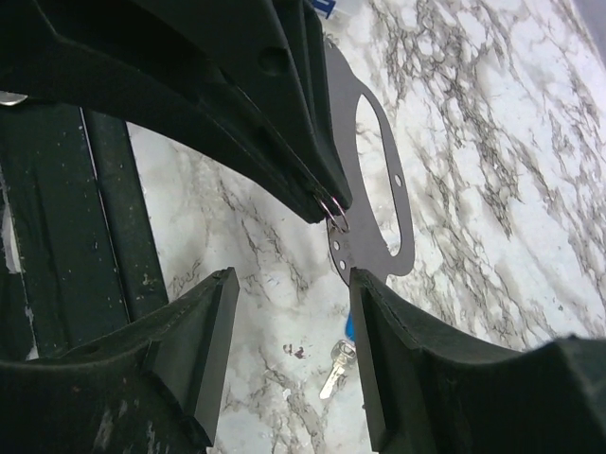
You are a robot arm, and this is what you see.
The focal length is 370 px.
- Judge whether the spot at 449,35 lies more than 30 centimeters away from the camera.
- yep
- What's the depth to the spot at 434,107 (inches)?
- 17.4 inches
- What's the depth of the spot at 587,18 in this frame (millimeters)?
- 602 millimeters
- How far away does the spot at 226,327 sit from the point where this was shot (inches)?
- 5.2 inches
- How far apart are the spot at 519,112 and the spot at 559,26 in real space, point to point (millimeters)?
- 206 millimeters
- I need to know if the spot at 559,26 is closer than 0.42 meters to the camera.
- nope
